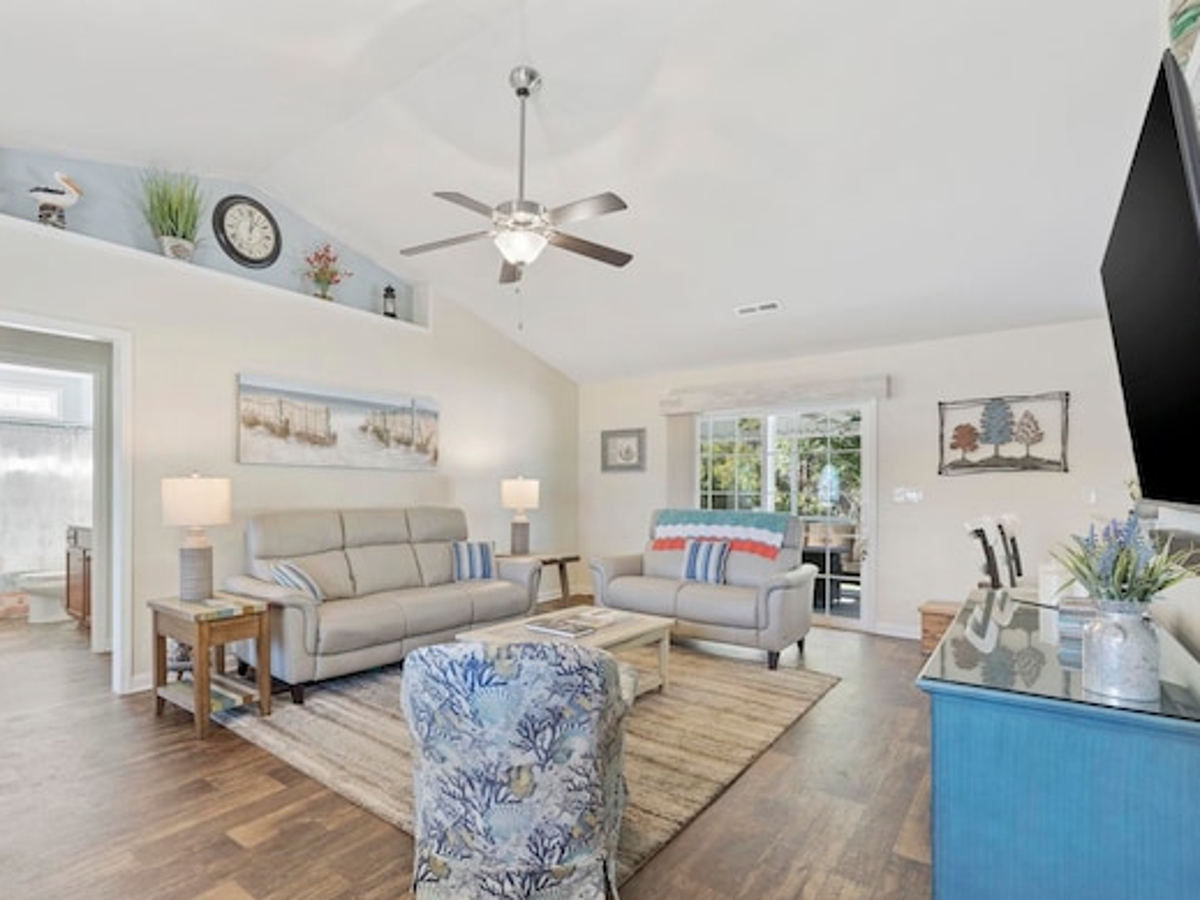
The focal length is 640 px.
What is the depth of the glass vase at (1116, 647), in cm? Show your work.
Opposite edges: (1120, 601), (1120, 705)
Actual size ≈ 19.6 cm
Size in the image = 705 - 601 = 104 px
Depth = focal length · actual size / size in the image = 640 · 19.6 / 104 = 120.6 cm
